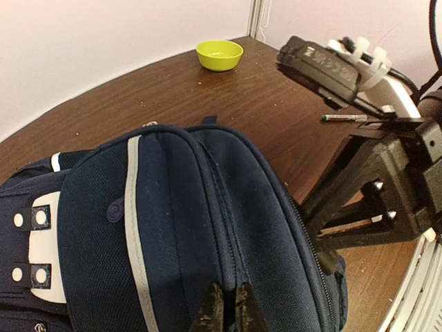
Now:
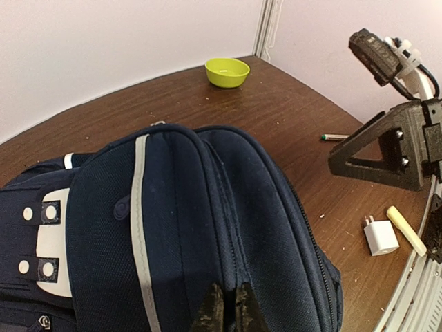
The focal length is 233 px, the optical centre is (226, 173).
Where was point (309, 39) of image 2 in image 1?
[305, 16]
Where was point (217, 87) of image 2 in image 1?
[210, 71]
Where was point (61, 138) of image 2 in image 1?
[51, 136]
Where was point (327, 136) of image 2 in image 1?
[327, 117]
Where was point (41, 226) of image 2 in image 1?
[32, 232]
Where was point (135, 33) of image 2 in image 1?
[121, 21]
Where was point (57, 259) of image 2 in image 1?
[50, 265]
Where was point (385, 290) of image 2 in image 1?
[393, 279]
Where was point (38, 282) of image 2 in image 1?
[32, 289]
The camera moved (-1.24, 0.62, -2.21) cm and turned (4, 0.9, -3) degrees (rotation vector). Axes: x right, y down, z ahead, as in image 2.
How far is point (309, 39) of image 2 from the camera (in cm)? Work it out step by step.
In image 1: (305, 16)
Lens distortion: too large to triangulate
Depth by eye: about 62.4 cm
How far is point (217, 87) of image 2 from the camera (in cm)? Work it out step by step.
In image 1: (210, 71)
Lens distortion: too large to triangulate
Depth by eye: about 56.3 cm
